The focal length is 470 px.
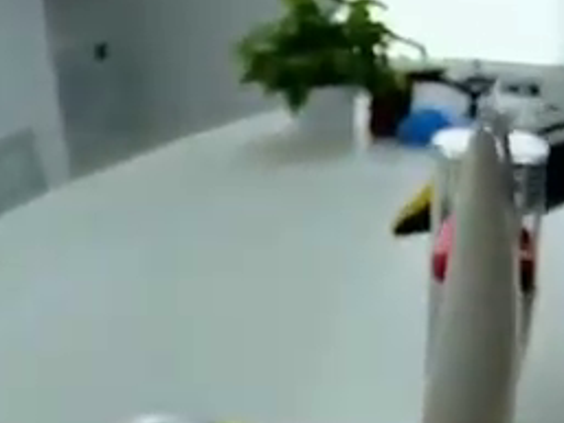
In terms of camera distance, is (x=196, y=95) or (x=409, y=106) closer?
(x=409, y=106)

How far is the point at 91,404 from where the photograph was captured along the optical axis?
284mm

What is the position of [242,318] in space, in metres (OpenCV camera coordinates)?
(-0.032, 0.085, 0.365)

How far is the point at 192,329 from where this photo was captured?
0.36 m

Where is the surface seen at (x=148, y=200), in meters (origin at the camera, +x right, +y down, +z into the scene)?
(-0.220, -0.025, 0.755)

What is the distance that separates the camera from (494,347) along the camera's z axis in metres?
0.09

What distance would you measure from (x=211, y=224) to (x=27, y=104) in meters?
2.39

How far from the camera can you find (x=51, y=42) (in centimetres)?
290.4

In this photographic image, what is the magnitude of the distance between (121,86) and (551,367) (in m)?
3.04

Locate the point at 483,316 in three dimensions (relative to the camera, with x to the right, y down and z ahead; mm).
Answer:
(43, 21, 90)

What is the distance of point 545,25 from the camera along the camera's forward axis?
6.007 feet

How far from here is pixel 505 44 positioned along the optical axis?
1950 mm

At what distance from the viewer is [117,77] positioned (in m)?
2.86

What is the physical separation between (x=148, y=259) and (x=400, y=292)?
0.935 feet

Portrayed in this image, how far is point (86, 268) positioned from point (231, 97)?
226.0cm

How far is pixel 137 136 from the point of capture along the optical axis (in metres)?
2.97

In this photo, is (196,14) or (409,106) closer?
(409,106)

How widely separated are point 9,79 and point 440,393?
2.82 meters

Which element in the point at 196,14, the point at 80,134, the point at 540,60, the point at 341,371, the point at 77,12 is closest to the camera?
the point at 341,371

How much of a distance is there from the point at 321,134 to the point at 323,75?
0.13 meters

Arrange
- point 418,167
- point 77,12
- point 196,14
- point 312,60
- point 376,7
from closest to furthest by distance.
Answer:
point 418,167 → point 312,60 → point 376,7 → point 196,14 → point 77,12

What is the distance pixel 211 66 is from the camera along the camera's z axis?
2.63 meters

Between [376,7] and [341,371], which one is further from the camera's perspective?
[376,7]
